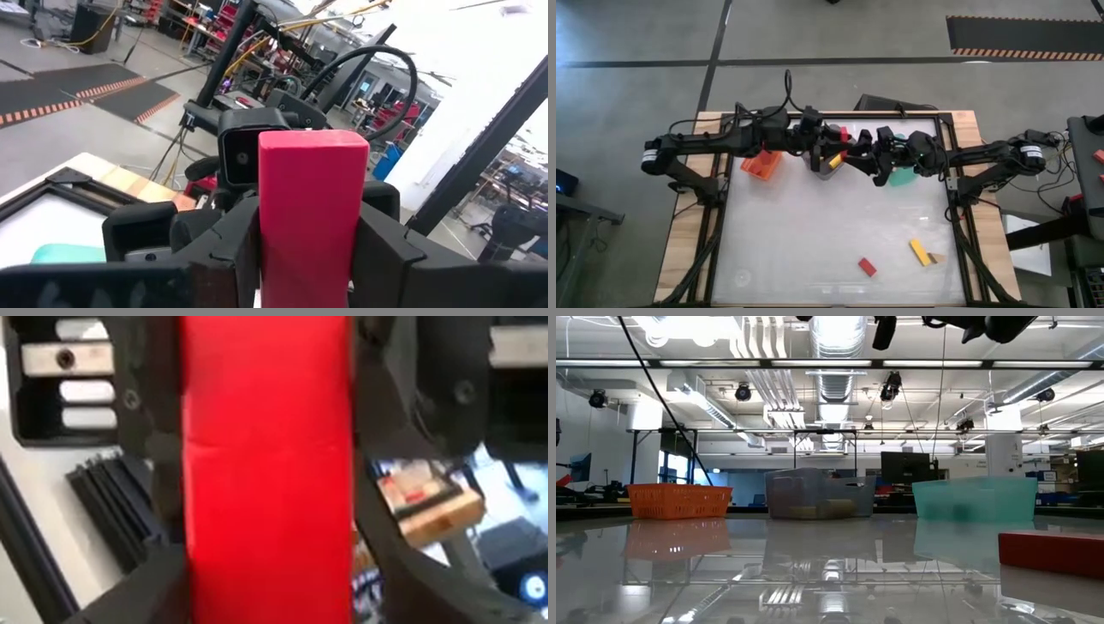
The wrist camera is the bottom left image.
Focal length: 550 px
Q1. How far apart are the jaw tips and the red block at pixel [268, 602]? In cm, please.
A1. 1.1

